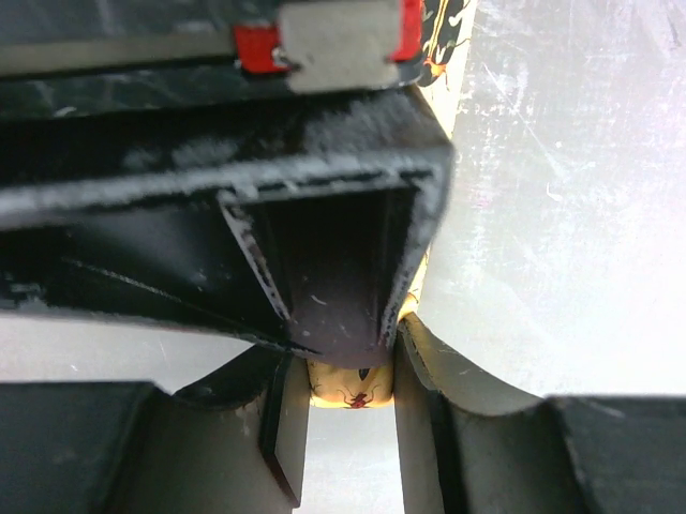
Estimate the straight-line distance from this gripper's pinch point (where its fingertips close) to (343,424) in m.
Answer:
0.060

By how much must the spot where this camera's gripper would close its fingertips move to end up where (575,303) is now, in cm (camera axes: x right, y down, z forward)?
(8.4, -0.2, 0.7)

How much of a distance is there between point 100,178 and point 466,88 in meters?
0.108

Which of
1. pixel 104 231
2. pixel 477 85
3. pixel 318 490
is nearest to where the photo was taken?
pixel 104 231

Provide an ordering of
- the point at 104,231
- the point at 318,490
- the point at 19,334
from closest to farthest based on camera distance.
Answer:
the point at 104,231, the point at 318,490, the point at 19,334

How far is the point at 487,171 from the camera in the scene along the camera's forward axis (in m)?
0.132

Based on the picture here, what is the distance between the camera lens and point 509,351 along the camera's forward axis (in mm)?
166

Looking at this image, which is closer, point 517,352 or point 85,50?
point 85,50

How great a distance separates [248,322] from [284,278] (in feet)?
0.056

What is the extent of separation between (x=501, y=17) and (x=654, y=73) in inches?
1.96

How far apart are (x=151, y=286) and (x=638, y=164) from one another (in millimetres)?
145

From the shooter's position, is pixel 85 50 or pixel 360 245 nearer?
pixel 85 50

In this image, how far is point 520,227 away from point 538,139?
29 mm

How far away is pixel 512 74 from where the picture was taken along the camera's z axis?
0.119 metres

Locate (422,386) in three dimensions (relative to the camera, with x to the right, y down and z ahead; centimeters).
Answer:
(1.4, 2.4, 7.7)

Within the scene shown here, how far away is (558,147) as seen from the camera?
12.9cm

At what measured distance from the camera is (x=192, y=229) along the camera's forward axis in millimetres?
66

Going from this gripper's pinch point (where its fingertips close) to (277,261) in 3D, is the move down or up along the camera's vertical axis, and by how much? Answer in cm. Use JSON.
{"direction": "up", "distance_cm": 1.8}

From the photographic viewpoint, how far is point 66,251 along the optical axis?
0.211 ft

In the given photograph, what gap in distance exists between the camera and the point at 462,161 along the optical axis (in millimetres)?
130

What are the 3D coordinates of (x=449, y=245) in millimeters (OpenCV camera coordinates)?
(34, -4, 143)

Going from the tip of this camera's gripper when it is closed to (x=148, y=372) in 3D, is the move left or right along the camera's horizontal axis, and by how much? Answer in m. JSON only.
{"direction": "left", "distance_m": 0.079}

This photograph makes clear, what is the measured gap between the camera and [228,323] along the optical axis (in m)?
0.082

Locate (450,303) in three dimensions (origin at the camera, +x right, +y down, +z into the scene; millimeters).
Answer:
(37, 17, 154)

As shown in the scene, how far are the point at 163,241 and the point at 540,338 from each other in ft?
0.481

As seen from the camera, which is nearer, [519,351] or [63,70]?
[63,70]

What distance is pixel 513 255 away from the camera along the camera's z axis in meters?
0.146
